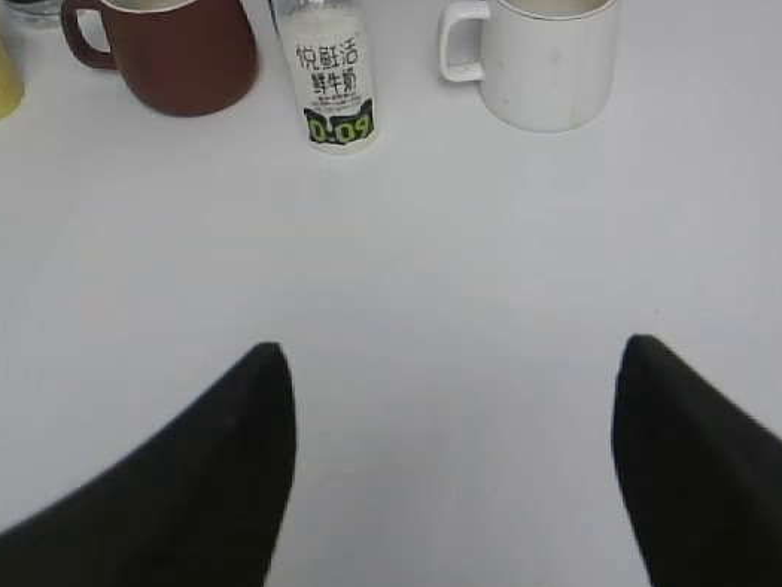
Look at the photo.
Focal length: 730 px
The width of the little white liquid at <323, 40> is 2 inches.
